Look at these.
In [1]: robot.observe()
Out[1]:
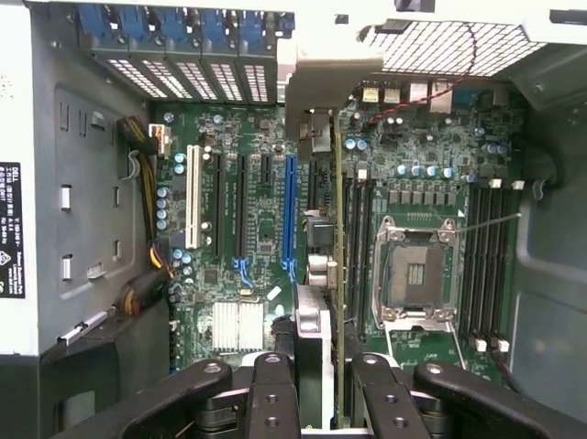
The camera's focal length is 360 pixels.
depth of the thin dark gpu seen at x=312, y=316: 0.130 m
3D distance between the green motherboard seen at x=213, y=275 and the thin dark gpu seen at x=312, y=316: 0.203 m
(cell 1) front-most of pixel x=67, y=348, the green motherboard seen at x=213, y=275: pixel x=67, y=348
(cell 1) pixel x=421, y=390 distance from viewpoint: 0.098 m
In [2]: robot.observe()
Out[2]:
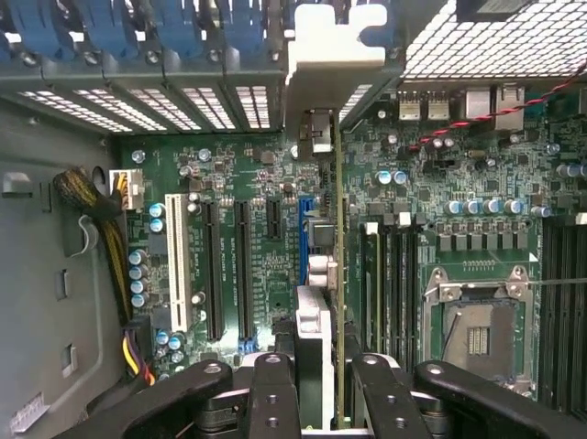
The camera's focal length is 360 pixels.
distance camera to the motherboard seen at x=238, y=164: 0.233 m
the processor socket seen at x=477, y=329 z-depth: 0.244 m
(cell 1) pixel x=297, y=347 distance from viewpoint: 0.122 m
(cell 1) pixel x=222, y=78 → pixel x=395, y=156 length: 0.162 m
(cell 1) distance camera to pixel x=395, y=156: 0.317 m
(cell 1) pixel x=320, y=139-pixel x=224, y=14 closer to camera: pixel x=320, y=139
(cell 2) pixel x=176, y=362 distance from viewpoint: 0.238 m
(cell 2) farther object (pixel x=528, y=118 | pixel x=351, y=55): pixel x=528, y=118
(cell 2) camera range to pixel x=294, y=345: 0.126 m
